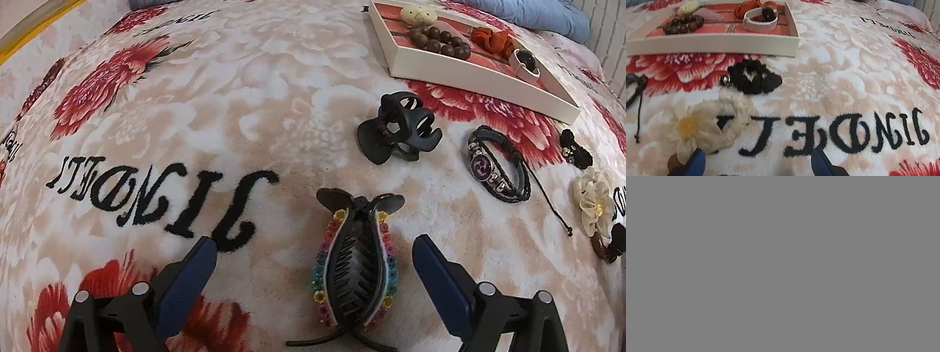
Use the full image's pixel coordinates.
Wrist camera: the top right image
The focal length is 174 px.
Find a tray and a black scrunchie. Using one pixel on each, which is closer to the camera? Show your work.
Tray: pixel (712, 45), depth ≈ 25.3 cm
Black scrunchie: pixel (754, 80), depth ≈ 19.4 cm
Depths: 19.4 < 25.3
Answer: black scrunchie
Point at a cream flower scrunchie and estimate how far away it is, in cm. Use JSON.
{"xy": [709, 126], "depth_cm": 13.6}
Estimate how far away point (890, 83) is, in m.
0.215
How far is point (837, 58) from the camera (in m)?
0.252
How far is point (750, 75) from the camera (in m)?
0.228
